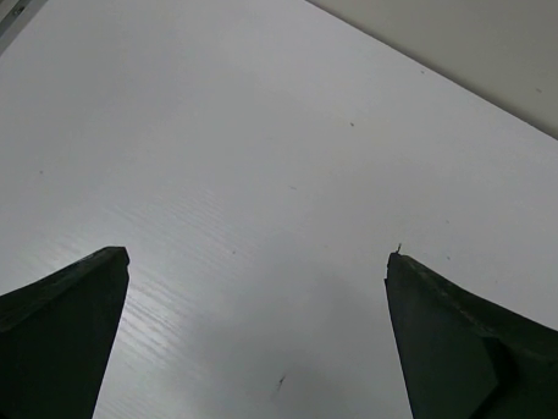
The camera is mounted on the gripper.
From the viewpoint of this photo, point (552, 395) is 6.1 centimeters away.
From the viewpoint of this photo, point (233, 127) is 35.8 centimeters away.
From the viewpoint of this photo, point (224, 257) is 33.3 centimeters away.
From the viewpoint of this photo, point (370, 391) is 32.0 centimeters away.
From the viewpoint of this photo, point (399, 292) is 13.5 centimeters away.
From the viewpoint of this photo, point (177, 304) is 32.2 centimeters away.
